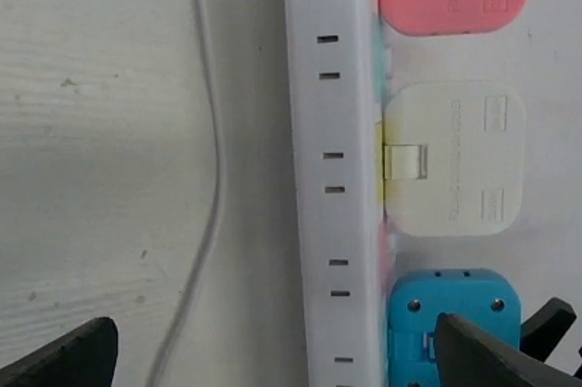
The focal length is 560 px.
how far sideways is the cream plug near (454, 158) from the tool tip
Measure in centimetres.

right by 6.8

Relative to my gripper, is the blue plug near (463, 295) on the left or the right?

right

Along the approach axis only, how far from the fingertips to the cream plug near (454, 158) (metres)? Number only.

0.089

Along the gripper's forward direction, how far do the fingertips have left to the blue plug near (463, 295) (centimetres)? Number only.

6.0

